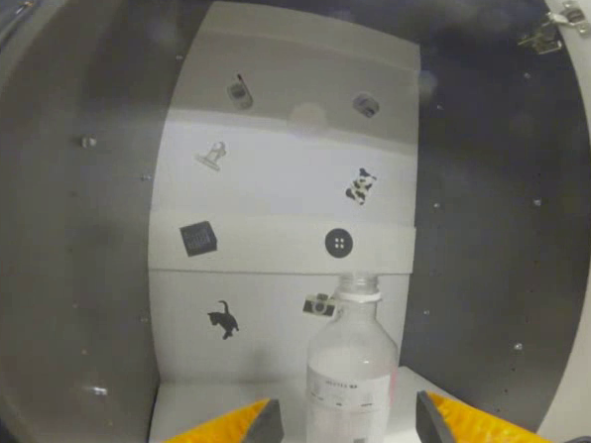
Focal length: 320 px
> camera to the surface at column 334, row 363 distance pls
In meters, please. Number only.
0.175
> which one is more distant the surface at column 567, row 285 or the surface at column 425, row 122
surface at column 425, row 122
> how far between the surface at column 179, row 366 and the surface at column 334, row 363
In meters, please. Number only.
0.284
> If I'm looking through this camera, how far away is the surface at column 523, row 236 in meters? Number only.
0.254
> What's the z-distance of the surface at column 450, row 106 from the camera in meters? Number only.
0.377
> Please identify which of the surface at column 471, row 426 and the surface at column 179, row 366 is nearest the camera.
surface at column 471, row 426
